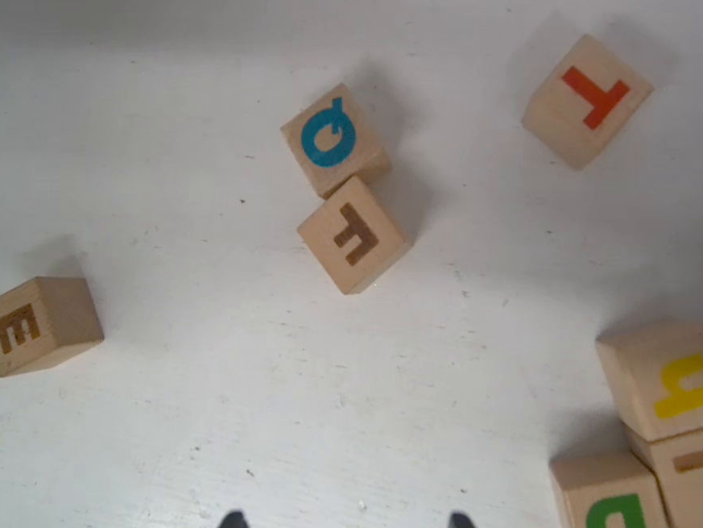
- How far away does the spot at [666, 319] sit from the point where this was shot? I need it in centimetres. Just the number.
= 20.4
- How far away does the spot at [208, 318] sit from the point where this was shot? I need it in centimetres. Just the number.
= 23.8
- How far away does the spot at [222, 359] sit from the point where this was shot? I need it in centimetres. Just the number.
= 23.5
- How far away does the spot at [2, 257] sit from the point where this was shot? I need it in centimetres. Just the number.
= 25.8
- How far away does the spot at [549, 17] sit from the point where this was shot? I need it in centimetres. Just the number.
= 21.7
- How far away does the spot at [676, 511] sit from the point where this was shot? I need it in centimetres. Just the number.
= 17.5
